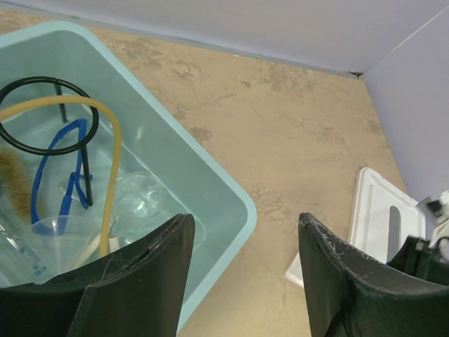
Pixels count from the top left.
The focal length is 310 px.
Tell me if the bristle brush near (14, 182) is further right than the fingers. No.
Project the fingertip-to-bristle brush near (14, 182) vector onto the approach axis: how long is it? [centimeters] 13.7
